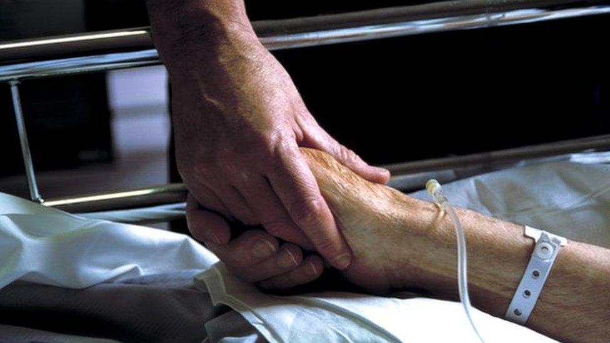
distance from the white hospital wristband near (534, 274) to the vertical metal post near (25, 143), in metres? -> 0.407
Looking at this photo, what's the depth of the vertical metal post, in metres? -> 1.031
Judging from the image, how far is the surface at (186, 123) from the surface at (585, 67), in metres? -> 0.517
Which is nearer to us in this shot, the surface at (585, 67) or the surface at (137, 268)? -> surface at (137, 268)
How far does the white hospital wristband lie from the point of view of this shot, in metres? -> 0.968
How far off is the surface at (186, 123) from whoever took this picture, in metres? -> 0.989
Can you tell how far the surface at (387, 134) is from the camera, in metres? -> 1.352
